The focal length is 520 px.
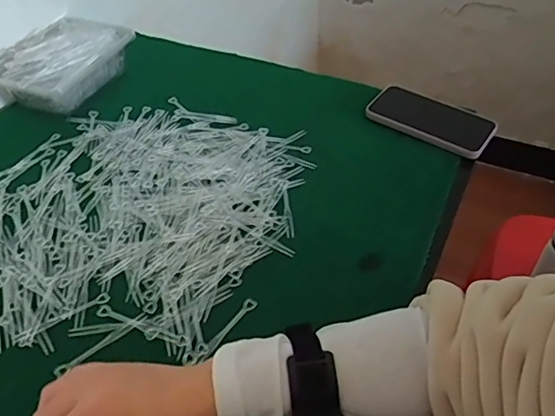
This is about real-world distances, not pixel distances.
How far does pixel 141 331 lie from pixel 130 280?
0.197 ft

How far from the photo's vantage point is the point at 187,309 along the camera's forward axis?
19.30 inches

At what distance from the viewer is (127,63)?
2.638 ft

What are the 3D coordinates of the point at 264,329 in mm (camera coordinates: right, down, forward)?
(-11, 111, 475)

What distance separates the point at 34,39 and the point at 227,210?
1.297 feet

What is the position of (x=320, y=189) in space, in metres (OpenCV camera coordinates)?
(0.049, -0.021, 0.589)

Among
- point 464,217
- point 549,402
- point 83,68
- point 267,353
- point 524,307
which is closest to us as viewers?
point 549,402

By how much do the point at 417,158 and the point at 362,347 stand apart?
30.1 cm

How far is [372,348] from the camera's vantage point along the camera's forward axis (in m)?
0.40

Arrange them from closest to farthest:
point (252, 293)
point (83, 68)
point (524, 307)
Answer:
point (524, 307), point (252, 293), point (83, 68)

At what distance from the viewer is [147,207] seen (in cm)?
58.0

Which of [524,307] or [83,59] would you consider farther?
[83,59]

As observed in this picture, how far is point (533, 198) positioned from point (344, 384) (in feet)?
4.38

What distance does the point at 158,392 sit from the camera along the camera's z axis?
36.3cm

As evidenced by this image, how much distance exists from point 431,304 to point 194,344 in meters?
0.21

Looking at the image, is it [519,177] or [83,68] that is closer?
[83,68]

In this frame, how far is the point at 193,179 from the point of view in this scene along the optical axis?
599 millimetres

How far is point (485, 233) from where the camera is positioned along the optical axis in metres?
1.46

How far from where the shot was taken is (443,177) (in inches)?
23.44

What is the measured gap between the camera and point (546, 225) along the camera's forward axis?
0.92m

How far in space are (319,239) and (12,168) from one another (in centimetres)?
38.6

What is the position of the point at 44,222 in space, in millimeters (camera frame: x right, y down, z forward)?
(-251, 16, 577)

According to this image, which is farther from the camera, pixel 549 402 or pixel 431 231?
pixel 431 231
